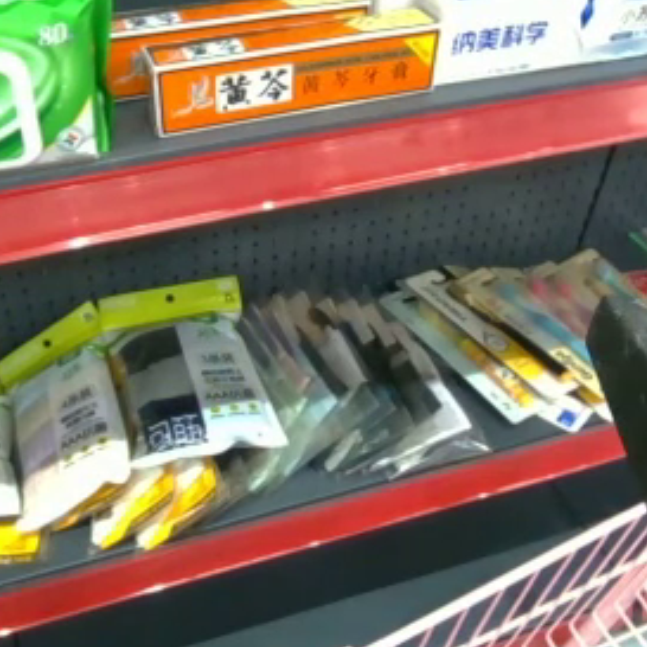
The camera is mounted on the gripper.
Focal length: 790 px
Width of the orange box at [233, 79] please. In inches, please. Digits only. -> 1.9
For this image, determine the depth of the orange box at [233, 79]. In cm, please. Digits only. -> 45.9
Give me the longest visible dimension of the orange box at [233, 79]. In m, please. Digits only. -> 0.176
